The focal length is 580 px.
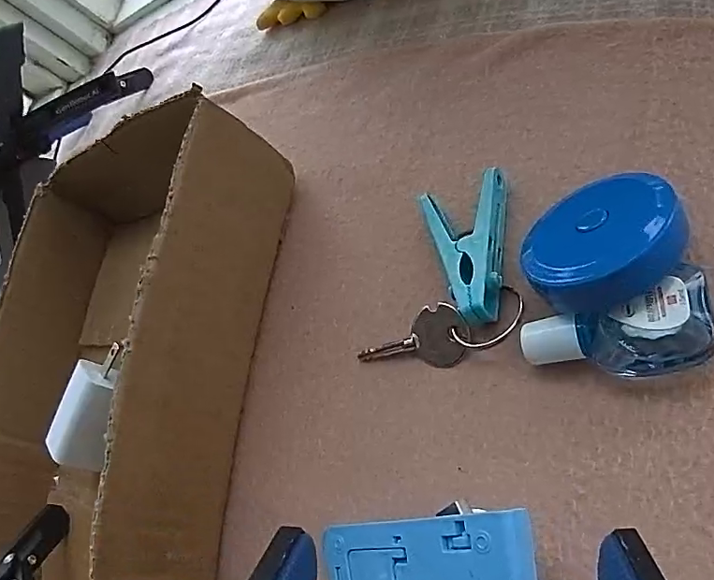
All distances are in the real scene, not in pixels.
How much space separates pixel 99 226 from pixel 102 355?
0.084m

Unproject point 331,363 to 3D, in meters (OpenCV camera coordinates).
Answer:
(-0.009, 0.026, 0.209)

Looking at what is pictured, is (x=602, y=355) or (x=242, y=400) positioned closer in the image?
(x=602, y=355)

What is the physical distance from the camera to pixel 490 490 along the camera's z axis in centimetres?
15.7

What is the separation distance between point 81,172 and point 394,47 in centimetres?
17.9

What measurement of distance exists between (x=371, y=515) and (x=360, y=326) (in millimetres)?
67

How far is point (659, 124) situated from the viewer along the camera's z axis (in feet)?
0.560

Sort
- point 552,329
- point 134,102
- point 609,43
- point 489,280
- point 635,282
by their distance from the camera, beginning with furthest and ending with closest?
point 134,102 → point 609,43 → point 489,280 → point 552,329 → point 635,282

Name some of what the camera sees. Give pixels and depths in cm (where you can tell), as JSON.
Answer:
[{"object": "key", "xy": [423, 340], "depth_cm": 18.5}, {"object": "small clear bottle", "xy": [649, 329]}, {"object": "teal clothespin", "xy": [471, 254], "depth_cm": 17.7}, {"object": "blue phone stand", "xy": [432, 575], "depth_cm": 13.8}, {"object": "blue round case", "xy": [607, 245], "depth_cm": 13.8}]

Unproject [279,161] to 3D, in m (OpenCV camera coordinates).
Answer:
(-0.035, -0.056, 0.247)

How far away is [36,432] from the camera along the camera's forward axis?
0.958 ft

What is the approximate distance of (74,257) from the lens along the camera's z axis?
0.322 meters

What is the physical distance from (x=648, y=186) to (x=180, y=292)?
0.501ft

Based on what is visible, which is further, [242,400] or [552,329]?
[242,400]

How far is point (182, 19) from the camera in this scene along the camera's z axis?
461mm

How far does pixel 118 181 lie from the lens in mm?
296

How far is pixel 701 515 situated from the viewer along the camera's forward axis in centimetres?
12.0

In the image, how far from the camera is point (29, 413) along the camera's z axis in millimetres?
291
